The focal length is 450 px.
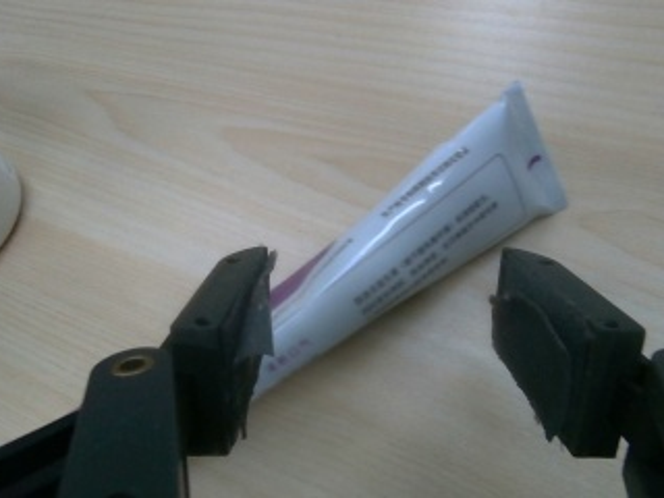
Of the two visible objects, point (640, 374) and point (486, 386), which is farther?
point (486, 386)

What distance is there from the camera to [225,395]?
0.071 metres

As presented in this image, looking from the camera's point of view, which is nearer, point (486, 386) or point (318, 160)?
point (486, 386)

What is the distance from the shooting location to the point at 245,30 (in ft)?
0.738

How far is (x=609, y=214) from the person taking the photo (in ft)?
0.492

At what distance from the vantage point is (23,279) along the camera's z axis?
7.34 inches

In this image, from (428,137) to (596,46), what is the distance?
0.079 metres

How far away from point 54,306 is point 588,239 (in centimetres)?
19.8

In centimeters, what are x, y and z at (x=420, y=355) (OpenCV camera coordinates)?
(2.8, 3.4, 14.3)

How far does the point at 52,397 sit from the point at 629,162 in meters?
0.221

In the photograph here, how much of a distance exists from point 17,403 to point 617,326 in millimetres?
189

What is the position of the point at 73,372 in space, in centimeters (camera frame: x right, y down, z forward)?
(-9.3, 4.5, 16.4)

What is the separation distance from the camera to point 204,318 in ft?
0.235

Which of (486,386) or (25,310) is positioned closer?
(486,386)

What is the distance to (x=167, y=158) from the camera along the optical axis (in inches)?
7.83

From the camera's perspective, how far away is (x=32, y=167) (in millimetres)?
213

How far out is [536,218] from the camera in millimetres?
154

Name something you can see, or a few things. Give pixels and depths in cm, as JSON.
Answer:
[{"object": "toothpaste tube", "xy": [422, 243], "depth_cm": 13.2}]
